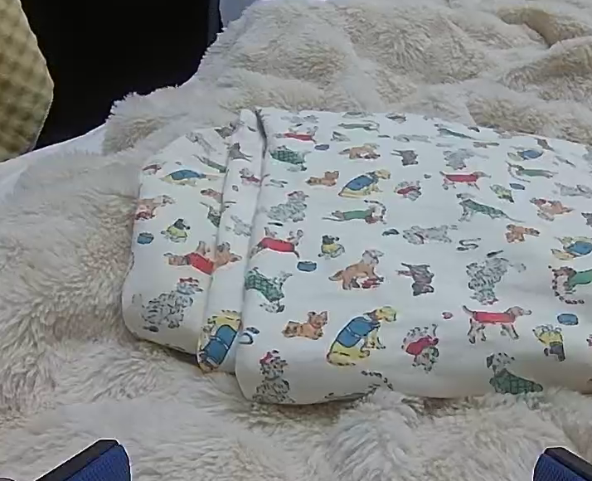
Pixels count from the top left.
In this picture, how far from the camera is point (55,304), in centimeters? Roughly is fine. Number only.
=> 30
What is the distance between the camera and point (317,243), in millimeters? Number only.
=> 300
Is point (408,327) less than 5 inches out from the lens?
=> Nope.
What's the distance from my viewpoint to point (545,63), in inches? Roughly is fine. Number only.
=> 19
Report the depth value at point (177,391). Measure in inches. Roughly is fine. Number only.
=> 11
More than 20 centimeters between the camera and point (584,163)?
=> Yep.
